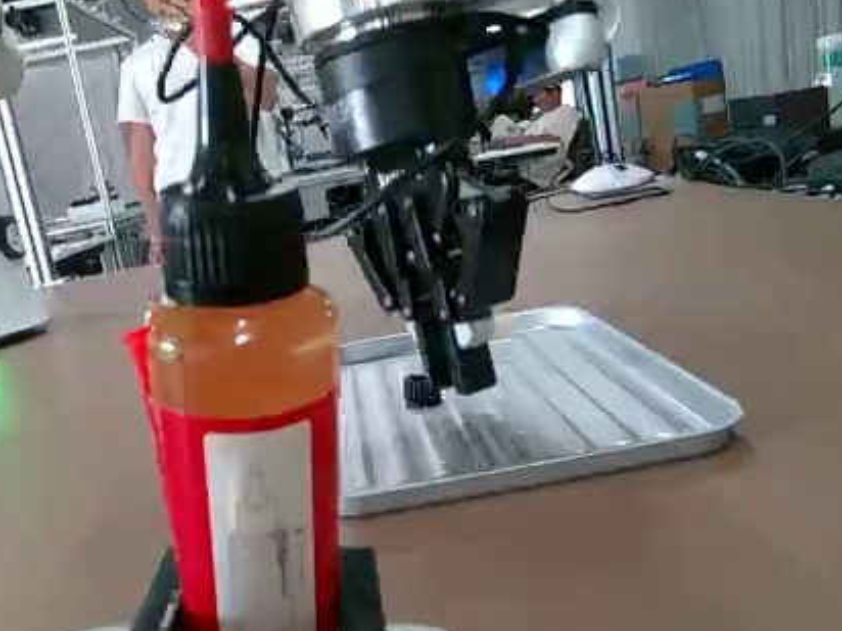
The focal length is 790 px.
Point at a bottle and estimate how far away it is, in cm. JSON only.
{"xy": [240, 331], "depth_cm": 11.2}
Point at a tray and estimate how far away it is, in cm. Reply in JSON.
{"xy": [585, 403], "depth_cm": 40.4}
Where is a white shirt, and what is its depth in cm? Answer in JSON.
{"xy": [172, 121], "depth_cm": 228.0}
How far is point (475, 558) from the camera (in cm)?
28.6
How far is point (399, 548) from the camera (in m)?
0.304
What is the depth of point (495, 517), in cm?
31.4
